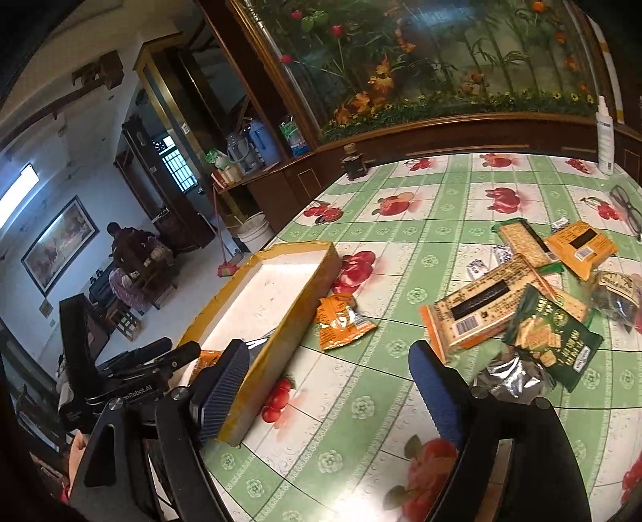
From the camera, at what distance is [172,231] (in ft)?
11.574

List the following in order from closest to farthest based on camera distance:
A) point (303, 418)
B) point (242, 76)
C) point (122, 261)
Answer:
1. point (303, 418)
2. point (242, 76)
3. point (122, 261)

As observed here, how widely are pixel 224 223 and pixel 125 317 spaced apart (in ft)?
6.632

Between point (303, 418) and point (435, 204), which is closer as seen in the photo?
point (303, 418)

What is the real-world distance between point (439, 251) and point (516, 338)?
0.569ft

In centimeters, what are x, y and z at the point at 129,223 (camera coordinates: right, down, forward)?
(-378.6, -102.9, 353.0)

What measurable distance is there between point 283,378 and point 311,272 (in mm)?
174

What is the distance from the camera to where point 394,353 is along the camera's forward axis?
8.94 inches

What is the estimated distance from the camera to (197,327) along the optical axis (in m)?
0.355

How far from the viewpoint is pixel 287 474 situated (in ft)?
0.554

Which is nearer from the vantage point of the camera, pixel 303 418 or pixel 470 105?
pixel 303 418

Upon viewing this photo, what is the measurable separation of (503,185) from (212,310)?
1.837ft

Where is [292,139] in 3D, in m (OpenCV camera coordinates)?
(-0.231, -0.893, 1.430)

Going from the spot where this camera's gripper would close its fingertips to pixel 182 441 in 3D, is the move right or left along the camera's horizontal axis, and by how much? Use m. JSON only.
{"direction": "left", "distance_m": 0.043}

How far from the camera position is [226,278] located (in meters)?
2.325

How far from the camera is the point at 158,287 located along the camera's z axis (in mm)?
2781

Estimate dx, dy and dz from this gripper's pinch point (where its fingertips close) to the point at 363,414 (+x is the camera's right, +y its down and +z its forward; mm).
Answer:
(31, 85, 63)

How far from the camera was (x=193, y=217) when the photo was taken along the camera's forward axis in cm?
338.1

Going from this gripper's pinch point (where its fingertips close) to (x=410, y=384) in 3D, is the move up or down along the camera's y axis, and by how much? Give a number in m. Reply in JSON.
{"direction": "down", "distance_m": 0.059}

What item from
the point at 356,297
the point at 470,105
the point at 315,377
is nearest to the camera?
the point at 315,377

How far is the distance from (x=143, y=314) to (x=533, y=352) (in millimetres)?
3897

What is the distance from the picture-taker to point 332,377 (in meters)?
0.237

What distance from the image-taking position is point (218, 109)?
5.764 feet

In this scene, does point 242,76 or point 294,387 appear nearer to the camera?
point 294,387

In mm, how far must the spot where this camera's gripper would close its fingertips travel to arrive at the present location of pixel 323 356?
140

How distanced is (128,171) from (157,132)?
1.013m

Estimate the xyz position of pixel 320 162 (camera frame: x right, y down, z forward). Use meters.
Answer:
(-0.043, -0.727, 1.452)
